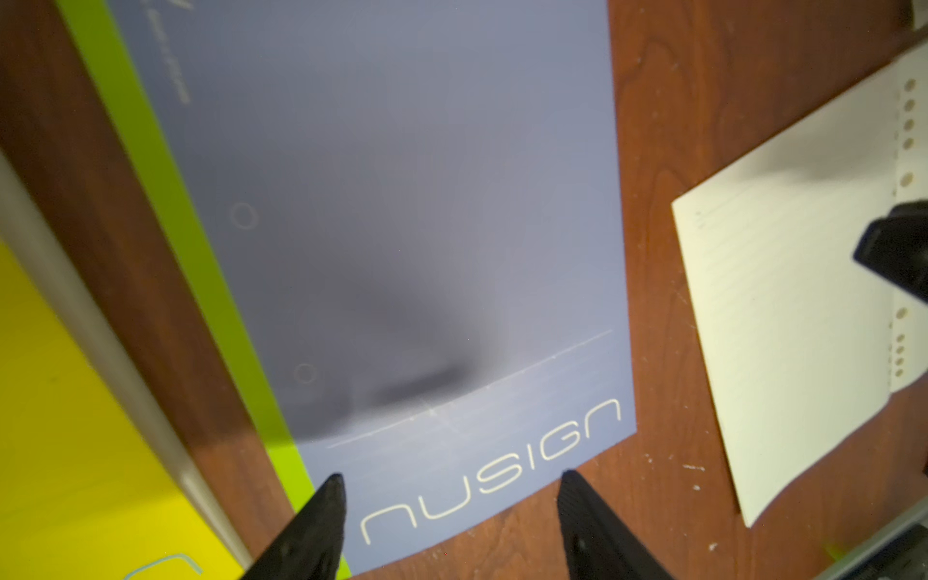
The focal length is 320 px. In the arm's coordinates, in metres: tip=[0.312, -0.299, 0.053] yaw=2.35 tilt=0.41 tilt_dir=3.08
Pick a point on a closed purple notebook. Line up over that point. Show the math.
Closed purple notebook: at (402, 227)
Going straight down, the gripper lands at: (430, 412)
Gap right in the image ~ -0.008 m
Gap up in the image ~ 0.067 m
Image right, in the arm's axes = (cos(yaw), sin(yaw)) = (cos(2.35), sin(2.35)) = (-0.703, 0.711)
Image up, in the arm's axes = (-sin(yaw), cos(yaw)) = (-0.711, -0.703)
Move = gap right * image right + gap up * image up = -0.008 * (-0.703, 0.711) + 0.067 * (-0.711, -0.703) = (-0.042, -0.053) m
Goal = tip + move = (0.312, -0.299) + (-0.042, -0.053) = (0.270, -0.352) m
Length of the move = sqrt((-0.042)**2 + (-0.053)**2) = 0.068 m
Already lined up (within 0.02 m)? 0.068 >= 0.02, so no
